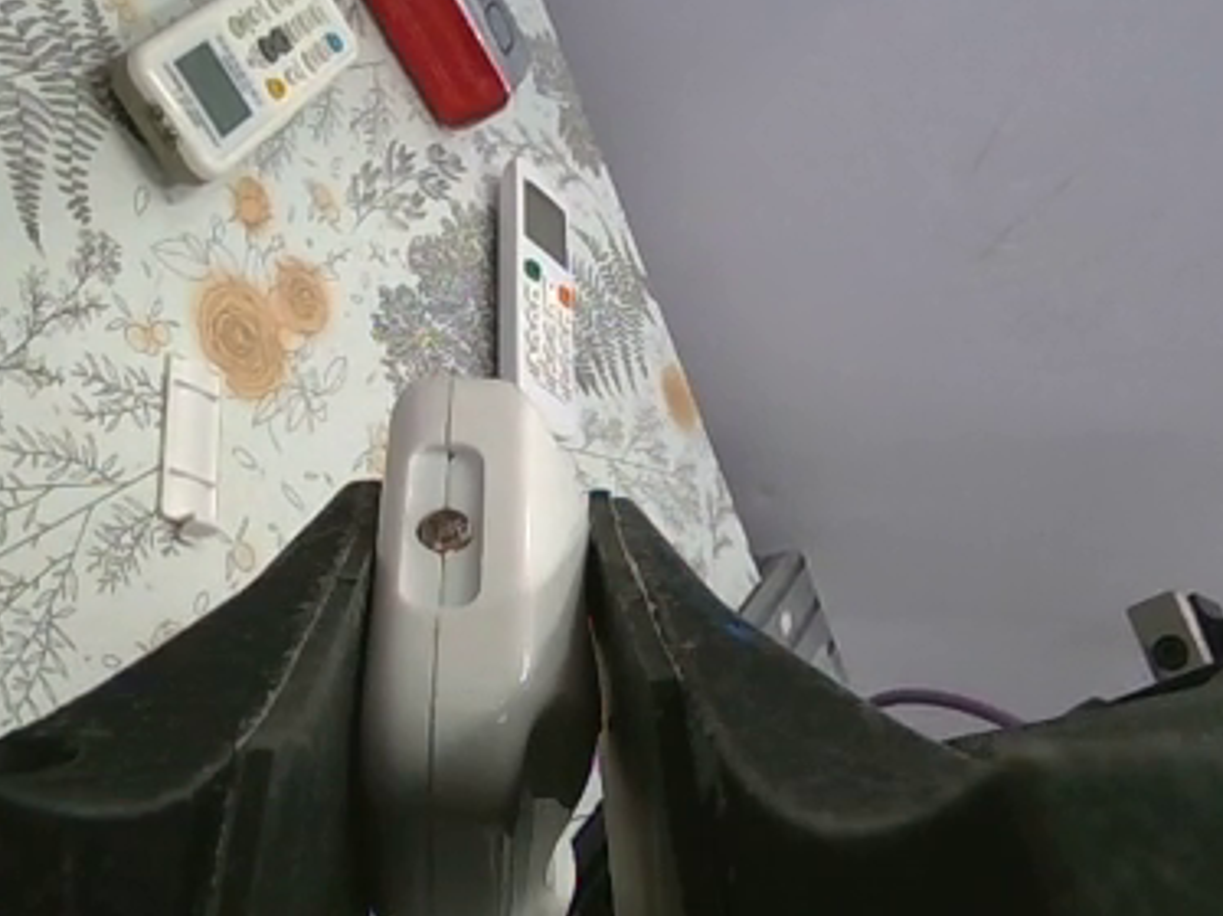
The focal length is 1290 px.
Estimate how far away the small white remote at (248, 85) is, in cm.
43.3
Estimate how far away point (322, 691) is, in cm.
8.8
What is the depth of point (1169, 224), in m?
0.684
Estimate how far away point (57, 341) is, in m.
0.371
